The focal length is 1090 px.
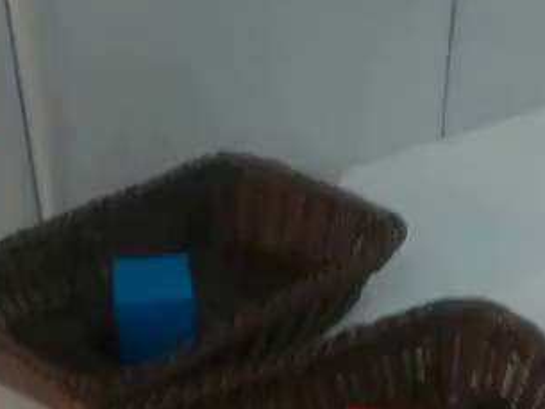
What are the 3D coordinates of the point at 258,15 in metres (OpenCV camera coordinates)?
(-0.011, -0.146, 0.863)

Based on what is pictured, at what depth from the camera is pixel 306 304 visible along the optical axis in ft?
2.271

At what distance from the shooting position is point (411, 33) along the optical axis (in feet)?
3.150

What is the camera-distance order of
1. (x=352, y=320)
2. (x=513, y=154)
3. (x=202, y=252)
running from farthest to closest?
1. (x=513, y=154)
2. (x=202, y=252)
3. (x=352, y=320)

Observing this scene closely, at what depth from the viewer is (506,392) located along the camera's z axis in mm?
652

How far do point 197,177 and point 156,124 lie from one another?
55 mm

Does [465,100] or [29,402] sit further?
[465,100]

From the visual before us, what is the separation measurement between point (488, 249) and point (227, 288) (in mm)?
216

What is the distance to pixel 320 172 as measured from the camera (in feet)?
3.165

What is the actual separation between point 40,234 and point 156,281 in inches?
4.06

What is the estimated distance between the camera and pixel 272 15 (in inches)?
34.27

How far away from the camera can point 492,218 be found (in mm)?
902

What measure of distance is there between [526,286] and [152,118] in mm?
308

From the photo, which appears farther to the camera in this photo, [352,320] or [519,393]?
[352,320]

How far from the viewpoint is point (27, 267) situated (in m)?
0.736

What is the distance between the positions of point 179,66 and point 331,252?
18.6 cm

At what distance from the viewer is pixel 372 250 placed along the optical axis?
0.727 meters

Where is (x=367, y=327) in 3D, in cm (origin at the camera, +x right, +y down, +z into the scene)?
(5.7, 7.4, 65.2)

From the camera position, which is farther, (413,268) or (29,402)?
(413,268)

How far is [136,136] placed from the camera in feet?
2.763

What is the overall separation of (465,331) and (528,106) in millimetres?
471

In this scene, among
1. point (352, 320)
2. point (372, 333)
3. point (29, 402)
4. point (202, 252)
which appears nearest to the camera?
point (372, 333)

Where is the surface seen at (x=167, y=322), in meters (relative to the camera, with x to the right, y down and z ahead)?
(-0.066, 0.074, 0.680)
